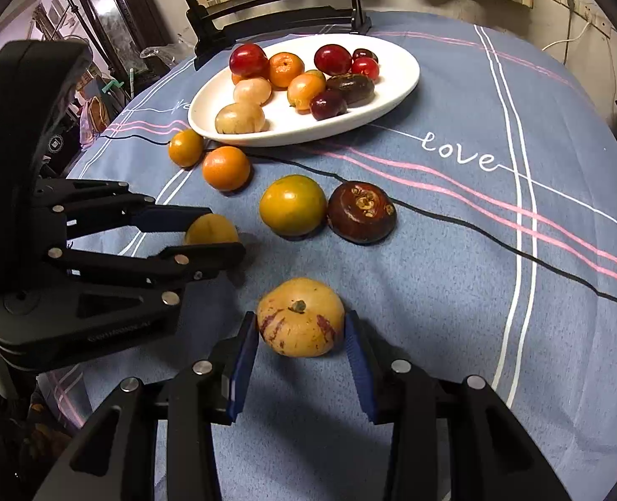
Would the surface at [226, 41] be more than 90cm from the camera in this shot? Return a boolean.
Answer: false
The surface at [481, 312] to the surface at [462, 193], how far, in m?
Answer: 0.082m
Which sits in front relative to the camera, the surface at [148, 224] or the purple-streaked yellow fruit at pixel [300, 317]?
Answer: the purple-streaked yellow fruit at pixel [300, 317]
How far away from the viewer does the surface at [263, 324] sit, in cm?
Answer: 11.0cm
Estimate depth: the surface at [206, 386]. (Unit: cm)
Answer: 6.7cm
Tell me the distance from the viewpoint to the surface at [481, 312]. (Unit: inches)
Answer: 4.7in
